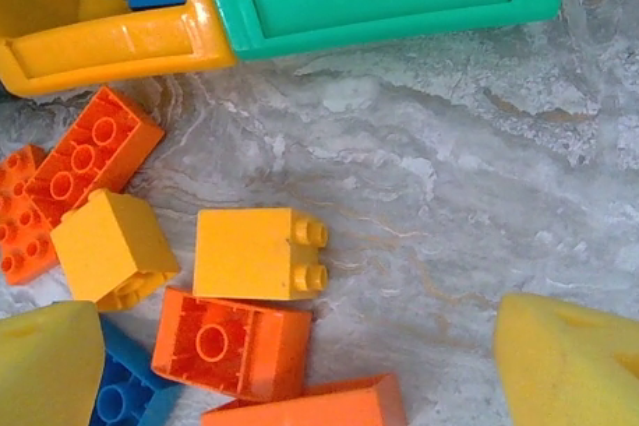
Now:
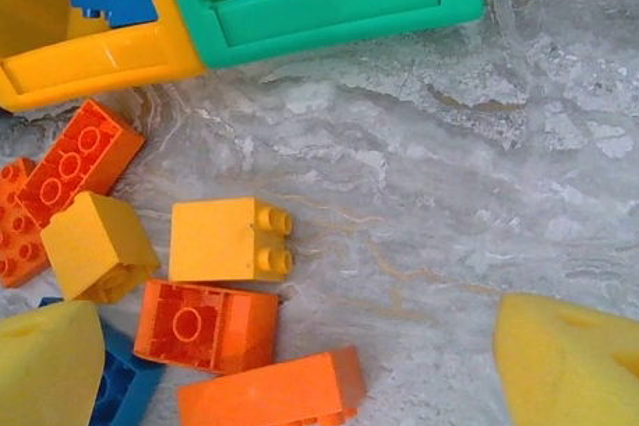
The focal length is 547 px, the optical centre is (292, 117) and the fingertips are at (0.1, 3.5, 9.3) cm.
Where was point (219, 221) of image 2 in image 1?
[251, 232]
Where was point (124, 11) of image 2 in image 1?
out of view
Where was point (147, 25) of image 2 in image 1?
[173, 9]
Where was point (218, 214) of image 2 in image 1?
[250, 224]
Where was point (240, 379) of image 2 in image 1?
[273, 409]
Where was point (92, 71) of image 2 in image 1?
[109, 57]
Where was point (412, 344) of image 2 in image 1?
[460, 375]
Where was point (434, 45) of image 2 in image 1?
[492, 43]
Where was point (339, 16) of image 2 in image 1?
[393, 8]
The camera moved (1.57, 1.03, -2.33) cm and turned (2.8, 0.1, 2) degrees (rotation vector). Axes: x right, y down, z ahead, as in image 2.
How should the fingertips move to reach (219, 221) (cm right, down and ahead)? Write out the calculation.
Match in image 1: (251, 232)
Lens distortion: small
Without the rotation = (251, 232) rotated by (-2.8, -0.1, -2) degrees = (254, 262)
Shift in y = 262 − 221 = 41 px
Pixels from centre = 262 − 117 = 145 px
Depth = (focal length × move down − pixels from centre × move ahead) ÷ shift = (547 × 1.03 − 145 × (-2.33)) ÷ 41 = (563.41 − (-337.85)) ÷ 41 = 901.26 ÷ 41 = 22.0 cm
Right of the camera = (x − centre x) × depth ÷ focal length = (219 − 292) × 22.0 ÷ 547 = -2.9 cm
Down from the camera = (y − centre y) × depth ÷ focal length = (221 − 117) × 22.0 ÷ 547 = 4.2 cm
From the fingertips = (right, down, depth) − fingertips = (-2.9, 4.2, 22.0) − (0.1, 3.5, 9.3) = (-3.0, 0.7, 12.7) cm
If I closed now, would that point be between the fingertips? no
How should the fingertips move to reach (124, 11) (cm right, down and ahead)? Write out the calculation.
Match in image 1: out of view, so can't triangulate
Estimated depth ≈ 26.6 cm
Right of the camera = (x − centre x) × depth ÷ focal length = (124 − 292) × 26.6 ÷ 547 = -8.2 cm
Down from the camera = (y − centre y) × depth ÷ focal length = (11 − 117) × 26.6 ÷ 547 = -5.2 cm
From the fingertips = (right, down, depth) − fingertips = (-8.2, -5.2, 26.6) − (0.1, 3.5, 9.3) = (-8.3, -8.7, 17.3) cm
If I closed now, would that point be between the fingertips? no
